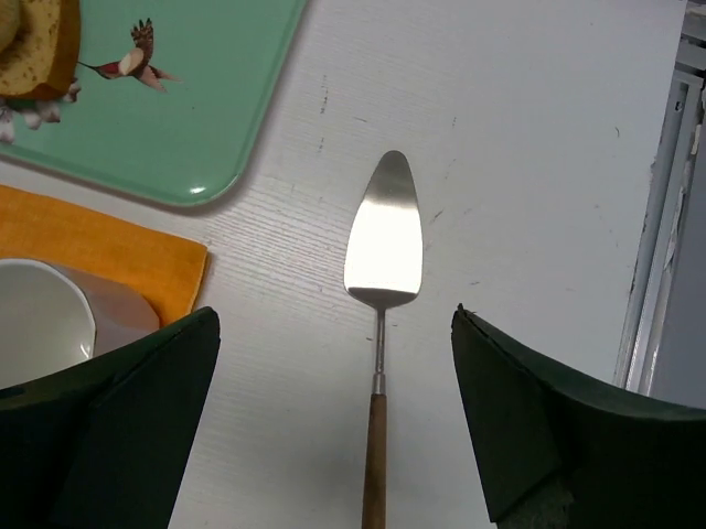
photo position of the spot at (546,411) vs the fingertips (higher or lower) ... Lower.
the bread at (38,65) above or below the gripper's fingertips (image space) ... Above.
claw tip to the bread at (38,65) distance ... 31.6 centimetres.
